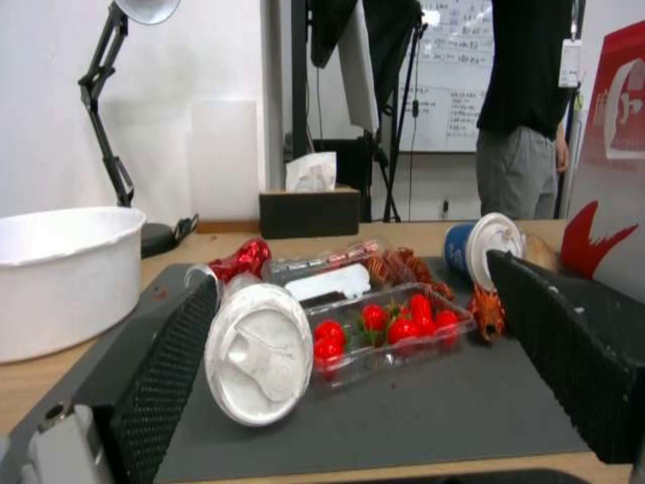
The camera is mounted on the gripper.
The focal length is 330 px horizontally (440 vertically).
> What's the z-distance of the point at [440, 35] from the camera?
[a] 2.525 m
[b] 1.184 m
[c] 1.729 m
[a] 2.525 m
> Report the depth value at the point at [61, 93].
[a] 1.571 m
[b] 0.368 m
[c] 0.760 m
[c] 0.760 m
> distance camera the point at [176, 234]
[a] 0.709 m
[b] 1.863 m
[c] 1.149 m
[a] 0.709 m
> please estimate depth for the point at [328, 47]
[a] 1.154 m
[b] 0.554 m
[a] 1.154 m
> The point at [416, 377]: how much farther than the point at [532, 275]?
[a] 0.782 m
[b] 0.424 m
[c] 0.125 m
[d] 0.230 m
[d] 0.230 m
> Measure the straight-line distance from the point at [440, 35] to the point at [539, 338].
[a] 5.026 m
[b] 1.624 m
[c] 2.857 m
[c] 2.857 m
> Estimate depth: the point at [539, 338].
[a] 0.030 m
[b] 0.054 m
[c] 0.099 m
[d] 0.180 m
[c] 0.099 m
